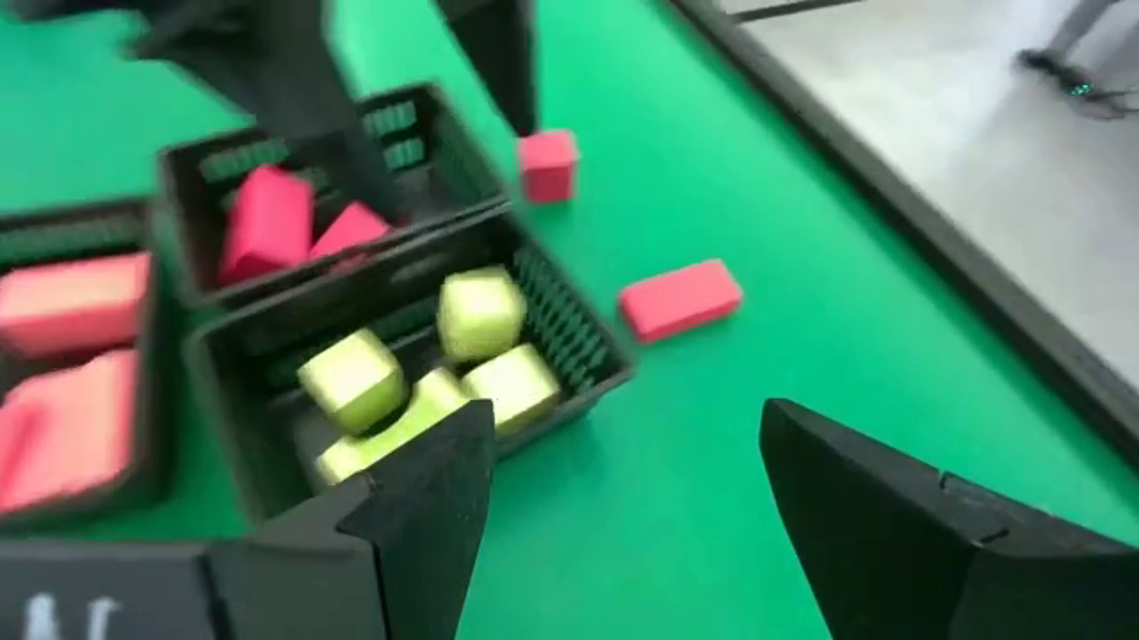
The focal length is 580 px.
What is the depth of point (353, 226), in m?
0.314
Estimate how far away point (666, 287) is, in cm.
31.1
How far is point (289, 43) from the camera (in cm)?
14.2
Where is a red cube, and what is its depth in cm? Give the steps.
Position in the image: (547, 160)
Edges: (545, 131), (553, 202)
Apparent size = sqrt((553 - 545)**2 + (202 - 131)**2) = 71 px
Real size ~ 4.3 cm
Distance from the camera = focal length * real size / apparent size = 580 * 4.3 / 71 = 35.1 cm
